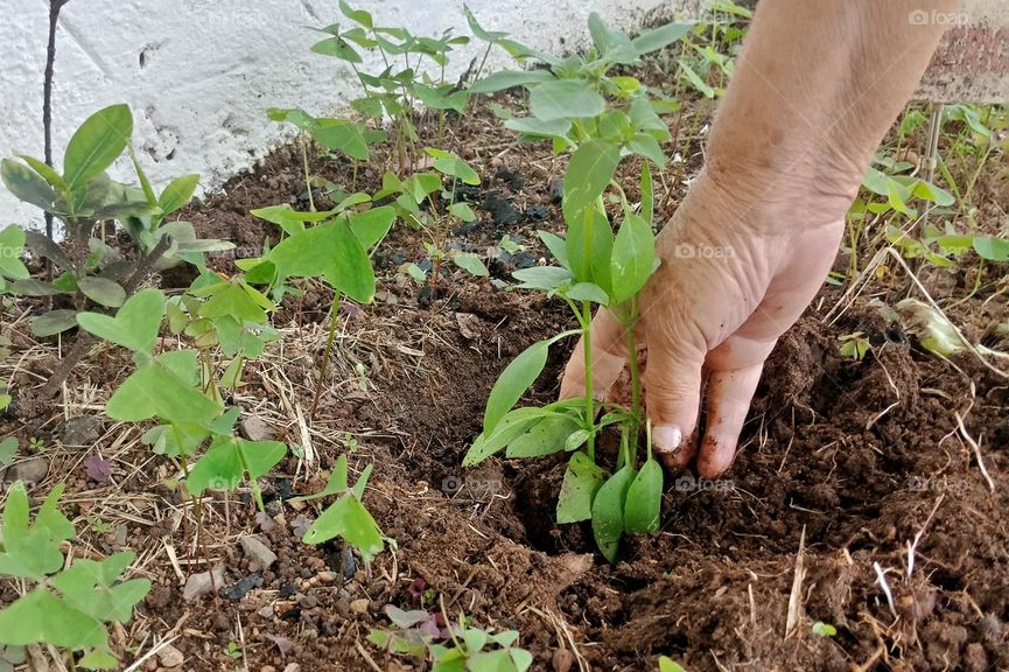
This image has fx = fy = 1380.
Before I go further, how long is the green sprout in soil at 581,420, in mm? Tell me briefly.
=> Around 198 millimeters long.
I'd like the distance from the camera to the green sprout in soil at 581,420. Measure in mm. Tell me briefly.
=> Around 688 millimeters.
